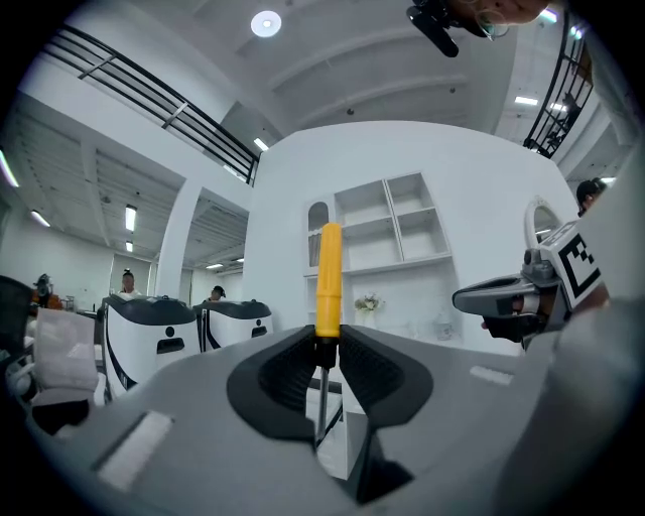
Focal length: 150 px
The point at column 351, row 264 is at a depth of 1.22 m.
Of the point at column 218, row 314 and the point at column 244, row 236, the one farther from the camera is the point at column 244, row 236.
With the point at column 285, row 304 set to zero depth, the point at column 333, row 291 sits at -1.29 m.
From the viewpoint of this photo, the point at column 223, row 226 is 2.71 m away.
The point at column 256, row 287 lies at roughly 1.63 m from the camera.
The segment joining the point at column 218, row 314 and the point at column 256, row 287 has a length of 0.71 m.
